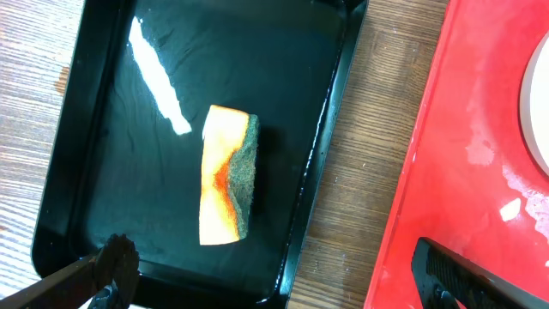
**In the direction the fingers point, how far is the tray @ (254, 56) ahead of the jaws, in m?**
0.167 meters along the approach axis.

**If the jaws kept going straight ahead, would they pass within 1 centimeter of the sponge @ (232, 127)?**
No

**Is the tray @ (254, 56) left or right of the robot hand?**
Left.

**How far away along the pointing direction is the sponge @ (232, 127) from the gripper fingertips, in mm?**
Approx. 103 millimeters.

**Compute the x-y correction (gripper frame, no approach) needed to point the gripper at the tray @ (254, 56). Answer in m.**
Shift 0.017 meters left and 0.045 meters up.

